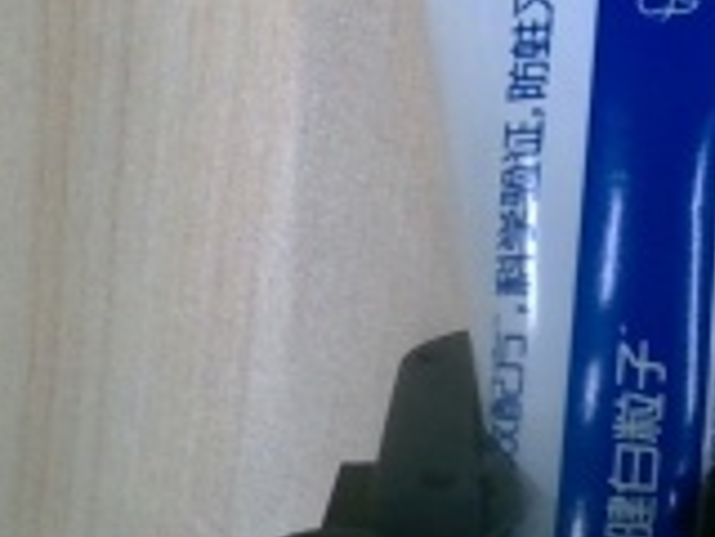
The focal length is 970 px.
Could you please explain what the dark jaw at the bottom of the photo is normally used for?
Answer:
It is normally used for gripping and holding objects.
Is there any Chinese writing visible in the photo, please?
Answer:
Yes, there is.
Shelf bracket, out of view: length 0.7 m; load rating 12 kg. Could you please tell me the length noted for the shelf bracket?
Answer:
The shelf bracket's length is noted as 0.7 m.
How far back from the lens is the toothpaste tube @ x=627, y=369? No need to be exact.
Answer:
8 centimeters
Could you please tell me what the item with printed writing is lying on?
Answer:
A wood-grain surface
